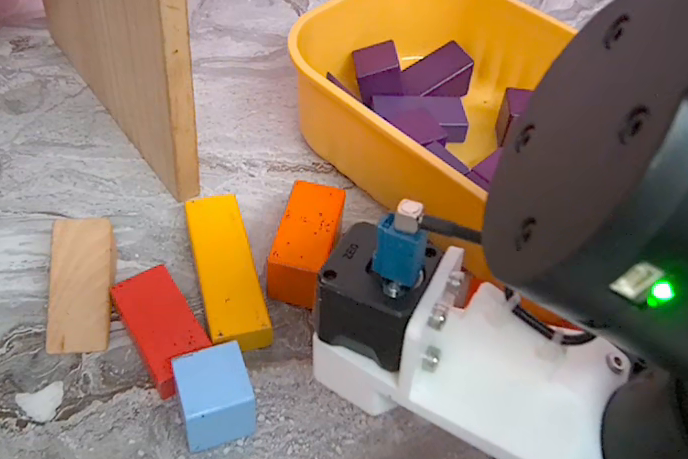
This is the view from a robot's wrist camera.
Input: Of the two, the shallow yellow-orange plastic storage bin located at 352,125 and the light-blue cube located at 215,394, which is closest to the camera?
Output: The light-blue cube.
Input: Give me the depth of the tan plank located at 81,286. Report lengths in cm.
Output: 33.7 cm.
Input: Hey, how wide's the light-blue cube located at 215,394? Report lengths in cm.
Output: 3.1 cm.
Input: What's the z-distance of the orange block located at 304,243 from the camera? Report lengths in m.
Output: 0.344 m.
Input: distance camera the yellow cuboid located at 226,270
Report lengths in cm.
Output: 34.7 cm.
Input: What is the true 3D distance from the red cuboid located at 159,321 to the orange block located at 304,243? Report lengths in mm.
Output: 80 mm.
